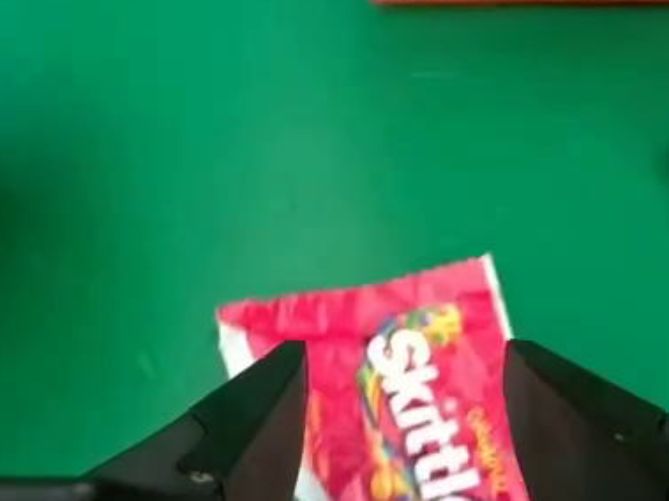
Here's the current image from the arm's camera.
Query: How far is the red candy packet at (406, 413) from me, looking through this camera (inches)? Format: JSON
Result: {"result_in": 5.4}
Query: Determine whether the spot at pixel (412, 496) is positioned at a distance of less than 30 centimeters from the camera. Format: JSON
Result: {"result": true}
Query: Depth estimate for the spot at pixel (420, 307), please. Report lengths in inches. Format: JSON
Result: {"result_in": 5.9}
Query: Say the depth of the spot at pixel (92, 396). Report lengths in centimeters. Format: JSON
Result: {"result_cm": 14.8}
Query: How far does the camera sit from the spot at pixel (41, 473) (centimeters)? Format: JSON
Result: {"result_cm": 14.0}
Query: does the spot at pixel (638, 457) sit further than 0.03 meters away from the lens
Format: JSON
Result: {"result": true}
